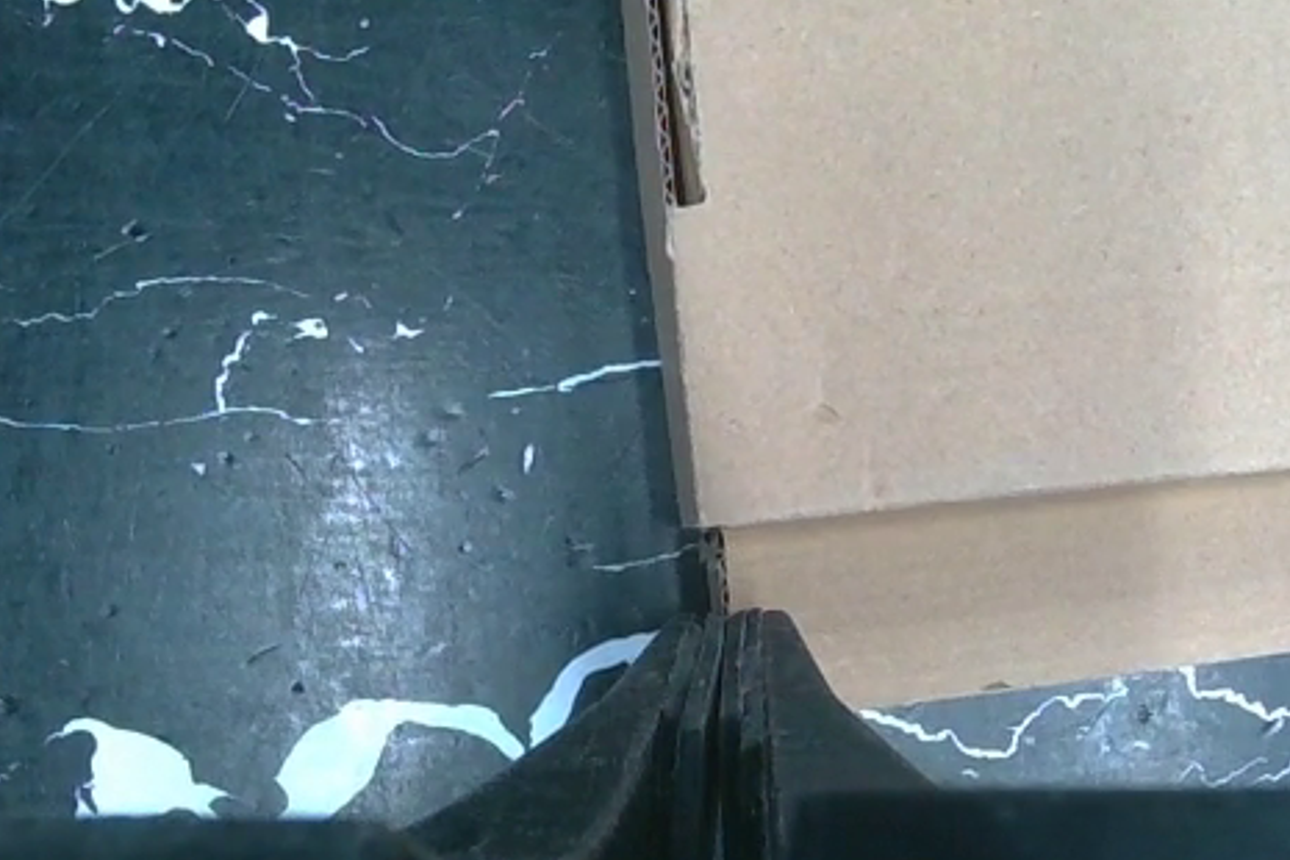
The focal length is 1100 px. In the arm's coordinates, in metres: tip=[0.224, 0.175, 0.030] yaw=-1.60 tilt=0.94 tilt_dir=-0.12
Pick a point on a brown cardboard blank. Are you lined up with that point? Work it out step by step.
Brown cardboard blank: pixel (936, 600)
Spot straight below the gripper: (719, 633)
Offset right in the image ~ 0.035 m
Offset up in the image ~ 0.004 m
Image right, in the arm's axes = (cos(yaw), sin(yaw)) = (cos(-1.60), sin(-1.60)) = (-0.029, -1.000)
Image up, in the arm's axes = (-sin(yaw), cos(yaw)) = (1.000, -0.029)
Move = offset right * image right + offset up * image up = 0.035 * (-0.029, -1.000) + 0.004 * (1.000, -0.029) = (0.003, -0.035) m
Target = tip + move = (0.224, 0.175) + (0.003, -0.035) = (0.227, 0.140) m
Distance to move = sqrt(0.003**2 + (-0.035)**2) = 0.035 m
Lined up (within 0.02 m)? 0.035 >= 0.02, so no
